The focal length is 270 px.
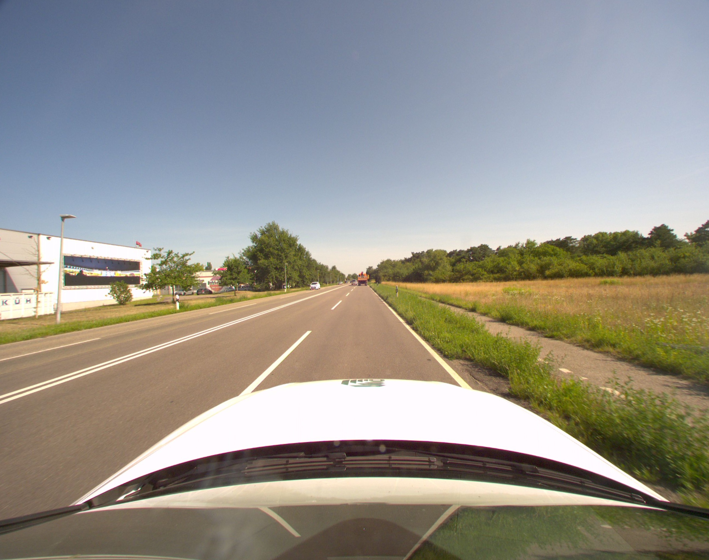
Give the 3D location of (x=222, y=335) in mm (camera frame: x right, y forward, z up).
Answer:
(-3852, 7470, -1593)

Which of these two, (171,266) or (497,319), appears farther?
(171,266)

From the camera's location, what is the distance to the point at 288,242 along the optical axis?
6296cm

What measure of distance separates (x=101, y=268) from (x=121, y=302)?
655 cm

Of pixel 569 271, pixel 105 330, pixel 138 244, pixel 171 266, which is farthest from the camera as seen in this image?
pixel 569 271

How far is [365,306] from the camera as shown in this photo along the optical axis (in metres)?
15.7

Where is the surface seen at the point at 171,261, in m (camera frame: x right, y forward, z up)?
(-20.62, 29.16, 1.83)

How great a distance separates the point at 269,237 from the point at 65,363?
57864 millimetres

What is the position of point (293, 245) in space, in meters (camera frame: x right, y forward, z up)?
(-16.11, 64.81, 8.02)

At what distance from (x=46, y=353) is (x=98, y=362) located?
8.95 ft

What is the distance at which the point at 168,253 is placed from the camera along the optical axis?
90.5 feet

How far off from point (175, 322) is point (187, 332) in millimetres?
3998

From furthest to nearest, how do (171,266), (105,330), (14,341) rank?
1. (171,266)
2. (105,330)
3. (14,341)

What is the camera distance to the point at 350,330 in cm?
819

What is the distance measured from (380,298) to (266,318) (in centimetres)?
1214

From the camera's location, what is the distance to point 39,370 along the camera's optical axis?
4.90 meters

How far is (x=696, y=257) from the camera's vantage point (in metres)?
38.7

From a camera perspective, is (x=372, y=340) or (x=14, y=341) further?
(x=14, y=341)

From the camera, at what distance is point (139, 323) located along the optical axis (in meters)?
11.9

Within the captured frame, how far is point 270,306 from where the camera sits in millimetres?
16669

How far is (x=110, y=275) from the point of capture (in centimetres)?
3994

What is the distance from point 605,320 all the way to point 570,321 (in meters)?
1.55

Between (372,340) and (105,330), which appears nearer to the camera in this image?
(372,340)
